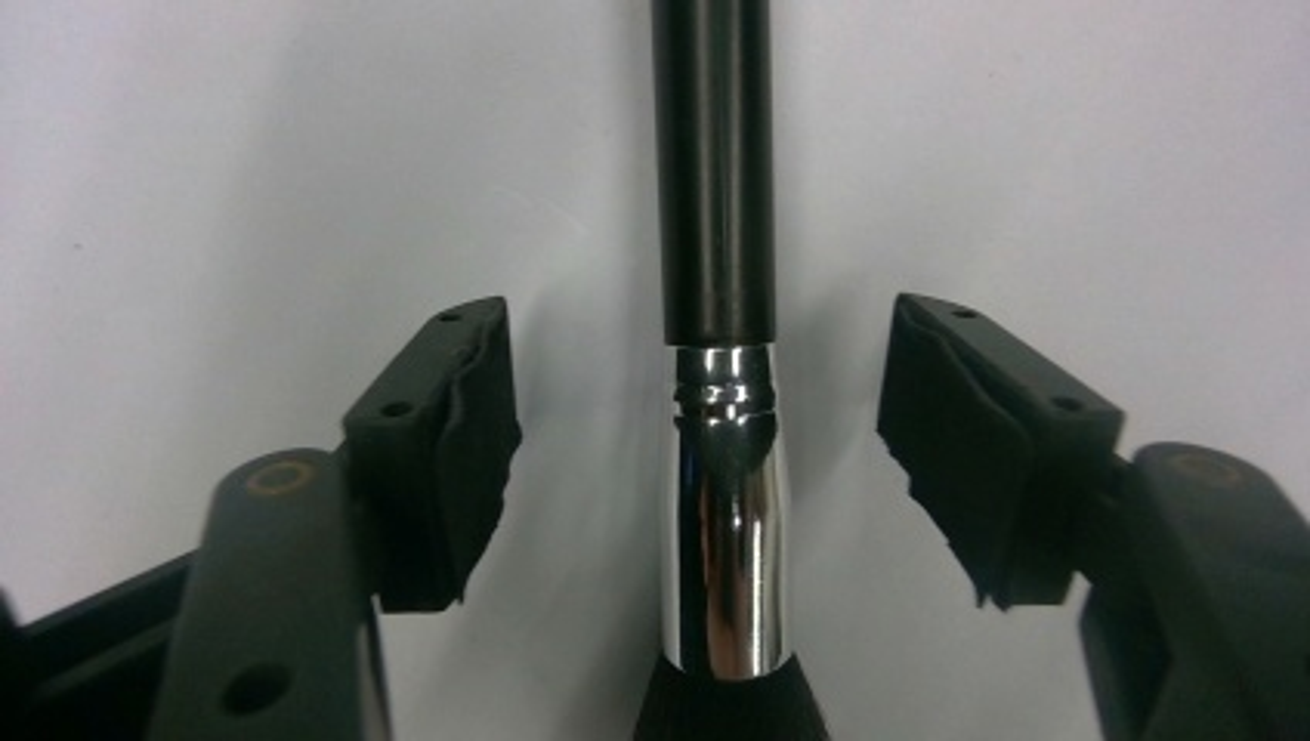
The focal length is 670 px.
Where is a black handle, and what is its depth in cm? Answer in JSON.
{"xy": [712, 32], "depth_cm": 8.8}
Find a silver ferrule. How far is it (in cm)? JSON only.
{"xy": [724, 486], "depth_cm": 9.7}
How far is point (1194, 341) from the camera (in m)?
0.114
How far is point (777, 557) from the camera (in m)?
0.100
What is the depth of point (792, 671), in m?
0.105
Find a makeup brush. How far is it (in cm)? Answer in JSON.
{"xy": [730, 693], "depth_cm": 10.0}
